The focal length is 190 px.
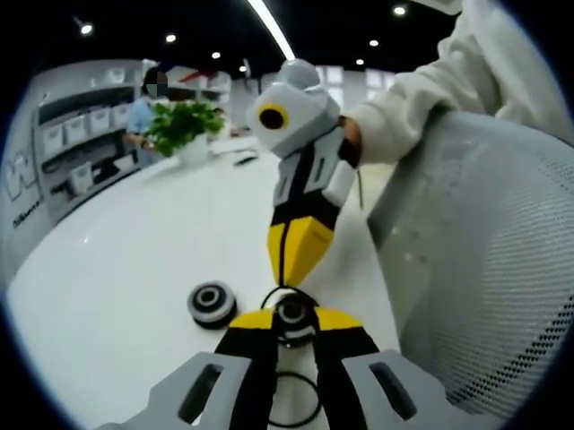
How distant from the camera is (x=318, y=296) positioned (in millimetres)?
160

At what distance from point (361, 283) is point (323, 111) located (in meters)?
0.16

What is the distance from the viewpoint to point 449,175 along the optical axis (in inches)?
5.87

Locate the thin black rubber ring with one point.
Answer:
(289, 292)

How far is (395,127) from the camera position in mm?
191

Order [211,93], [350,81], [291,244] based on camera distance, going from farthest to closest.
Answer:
1. [350,81]
2. [211,93]
3. [291,244]

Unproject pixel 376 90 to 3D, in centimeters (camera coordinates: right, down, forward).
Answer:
(223.1, -342.5, 381.0)

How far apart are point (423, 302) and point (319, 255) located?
4.60 inches

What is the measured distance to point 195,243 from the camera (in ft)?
0.78

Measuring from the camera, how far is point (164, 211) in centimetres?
33.1

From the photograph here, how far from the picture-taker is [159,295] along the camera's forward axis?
0.508 ft

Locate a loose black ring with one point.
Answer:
(293, 399)

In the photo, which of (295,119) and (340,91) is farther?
(340,91)

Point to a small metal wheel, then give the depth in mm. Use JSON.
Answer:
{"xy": [293, 313], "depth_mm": 124}

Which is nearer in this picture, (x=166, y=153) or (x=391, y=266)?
(x=391, y=266)

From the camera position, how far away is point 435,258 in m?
0.14

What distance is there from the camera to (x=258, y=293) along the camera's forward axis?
0.17 metres

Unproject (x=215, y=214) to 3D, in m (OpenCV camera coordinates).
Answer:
(-0.129, -0.009, 0.307)

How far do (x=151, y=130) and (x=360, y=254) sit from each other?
0.82m

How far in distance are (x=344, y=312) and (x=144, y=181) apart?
2.762 feet
